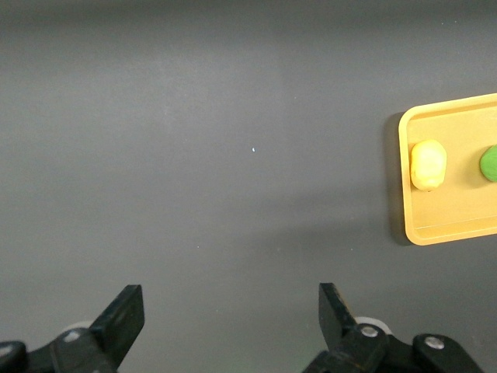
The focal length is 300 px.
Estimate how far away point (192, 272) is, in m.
0.609
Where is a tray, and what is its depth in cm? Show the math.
Position in the image: (458, 210)
Edge pixels: (448, 102), (448, 241)
Apparent span = 241 − 102 = 139 px
True span ≈ 26.3 cm
Depth = focal length × true span ÷ apparent span = 300 × 26.3 ÷ 139 = 56.8 cm
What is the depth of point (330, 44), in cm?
53.3
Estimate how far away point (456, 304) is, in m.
0.631
